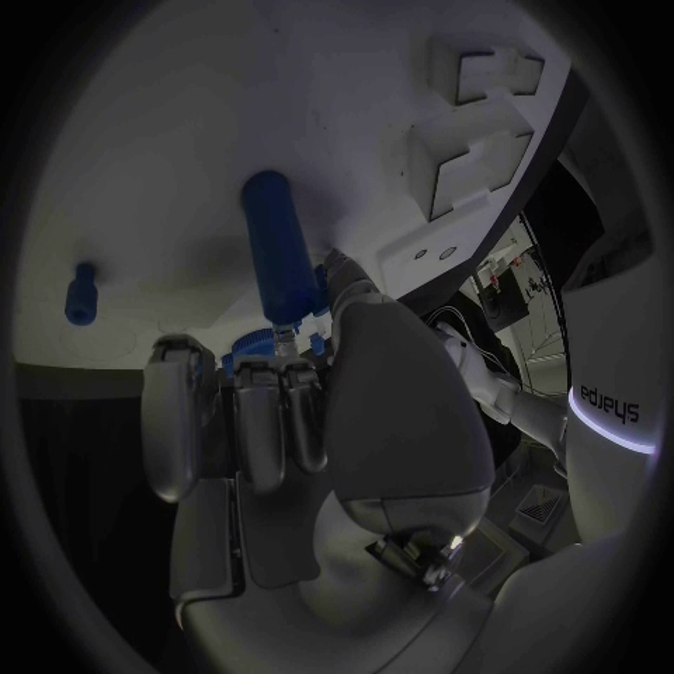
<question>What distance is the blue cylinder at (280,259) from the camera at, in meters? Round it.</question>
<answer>0.04 meters</answer>
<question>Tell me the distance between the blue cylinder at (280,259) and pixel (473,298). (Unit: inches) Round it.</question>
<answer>70 inches</answer>
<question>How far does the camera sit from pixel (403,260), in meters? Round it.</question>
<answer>0.16 meters</answer>
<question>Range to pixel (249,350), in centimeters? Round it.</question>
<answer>19 centimeters</answer>
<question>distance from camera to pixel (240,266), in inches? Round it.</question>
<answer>3 inches</answer>
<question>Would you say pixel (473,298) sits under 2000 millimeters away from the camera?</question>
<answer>yes</answer>
